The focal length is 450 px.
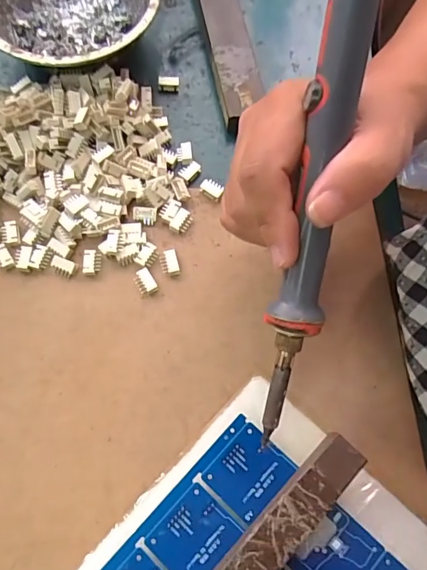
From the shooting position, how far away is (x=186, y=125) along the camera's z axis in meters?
0.336

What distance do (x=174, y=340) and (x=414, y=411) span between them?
150 millimetres

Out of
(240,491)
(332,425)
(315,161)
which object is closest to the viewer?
(315,161)

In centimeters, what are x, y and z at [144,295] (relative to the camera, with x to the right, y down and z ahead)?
(-4.5, 0.8, 28.4)

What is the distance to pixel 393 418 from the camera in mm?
265

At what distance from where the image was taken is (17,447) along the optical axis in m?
0.246

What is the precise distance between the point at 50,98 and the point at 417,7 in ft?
0.785

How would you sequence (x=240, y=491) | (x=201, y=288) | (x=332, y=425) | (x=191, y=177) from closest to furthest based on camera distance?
1. (x=240, y=491)
2. (x=332, y=425)
3. (x=201, y=288)
4. (x=191, y=177)

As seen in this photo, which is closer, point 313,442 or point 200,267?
point 313,442

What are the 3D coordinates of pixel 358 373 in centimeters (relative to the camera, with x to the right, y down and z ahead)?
(8.8, 5.5, 27.2)

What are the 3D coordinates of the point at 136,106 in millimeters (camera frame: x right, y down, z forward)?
(-56, -125, 325)

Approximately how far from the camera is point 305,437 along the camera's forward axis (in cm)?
24.3

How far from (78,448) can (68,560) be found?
2.23 inches

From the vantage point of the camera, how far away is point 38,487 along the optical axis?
0.238m

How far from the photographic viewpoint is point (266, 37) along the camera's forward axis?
0.369 m

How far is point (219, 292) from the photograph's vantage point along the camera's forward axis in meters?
0.288

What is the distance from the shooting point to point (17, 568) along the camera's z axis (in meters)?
0.223

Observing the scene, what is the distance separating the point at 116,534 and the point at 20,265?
0.170 m

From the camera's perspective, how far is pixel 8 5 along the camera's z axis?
0.338 m

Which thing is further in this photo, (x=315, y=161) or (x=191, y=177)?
(x=191, y=177)

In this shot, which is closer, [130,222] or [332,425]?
[332,425]

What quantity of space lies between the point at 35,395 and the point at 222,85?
0.817ft

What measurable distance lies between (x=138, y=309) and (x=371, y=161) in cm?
16.4
